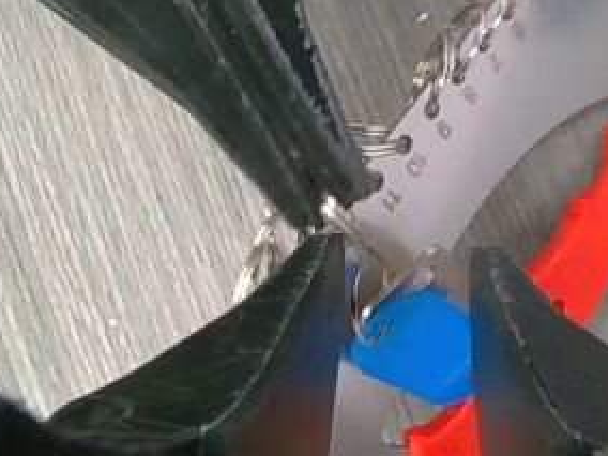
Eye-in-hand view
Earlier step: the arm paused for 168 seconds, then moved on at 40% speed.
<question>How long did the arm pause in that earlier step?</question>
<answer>168 seconds</answer>
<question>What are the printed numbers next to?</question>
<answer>The small holes in the plate</answer>
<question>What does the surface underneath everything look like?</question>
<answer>It is grey with fine, streaky lines like wood grain.</answer>
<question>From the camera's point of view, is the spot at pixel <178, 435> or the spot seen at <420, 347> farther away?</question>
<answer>the spot seen at <420, 347></answer>
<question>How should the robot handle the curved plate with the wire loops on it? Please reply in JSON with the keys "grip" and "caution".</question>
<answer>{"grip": "hold it gently by a clear part of its edge", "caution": "avoid snagging or pulling the wire loops"}</answer>
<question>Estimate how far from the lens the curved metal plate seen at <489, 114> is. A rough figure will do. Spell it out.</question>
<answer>twenty centimetres</answer>
